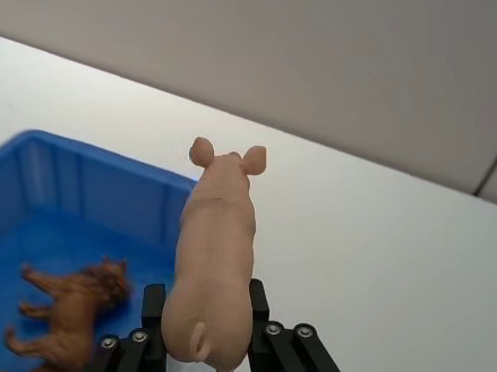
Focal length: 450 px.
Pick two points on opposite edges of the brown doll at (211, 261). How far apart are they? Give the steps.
True size: about 2.8 cm
Opposite edges: (175, 256), (252, 267)
Apparent size = sqrt((252 - 175)^2 + (267 - 256)^2) = 78 px
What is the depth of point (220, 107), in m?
0.573
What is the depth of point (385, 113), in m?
0.484
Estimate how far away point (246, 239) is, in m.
0.163
